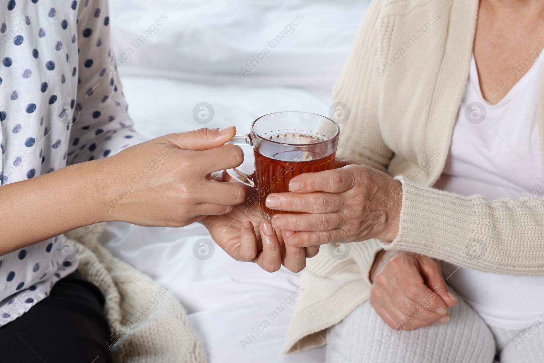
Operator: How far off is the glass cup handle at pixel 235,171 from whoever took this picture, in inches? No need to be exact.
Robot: Roughly 24 in.
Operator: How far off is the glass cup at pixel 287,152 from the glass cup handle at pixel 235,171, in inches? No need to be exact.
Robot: About 3 in, straight-line.
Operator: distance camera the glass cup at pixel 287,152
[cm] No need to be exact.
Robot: Close to 54 cm.
